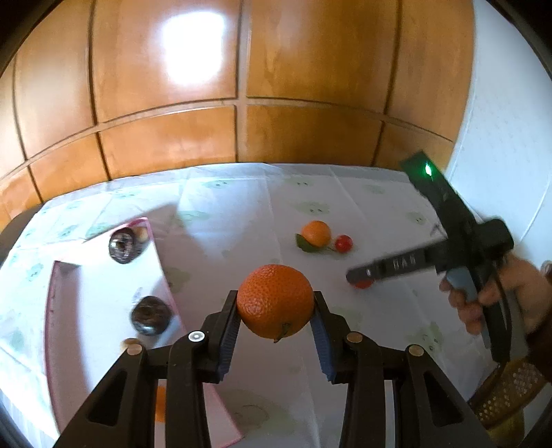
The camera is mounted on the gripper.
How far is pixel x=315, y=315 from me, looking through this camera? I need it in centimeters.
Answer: 9.7 cm.
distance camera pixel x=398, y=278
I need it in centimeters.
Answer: 26.1 cm.
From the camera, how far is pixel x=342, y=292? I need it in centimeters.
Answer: 24.1 cm.
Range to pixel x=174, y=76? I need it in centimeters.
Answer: 32.0 cm.
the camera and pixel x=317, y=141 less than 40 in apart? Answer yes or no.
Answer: Yes.
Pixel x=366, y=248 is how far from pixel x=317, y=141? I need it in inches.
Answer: 12.8 in.
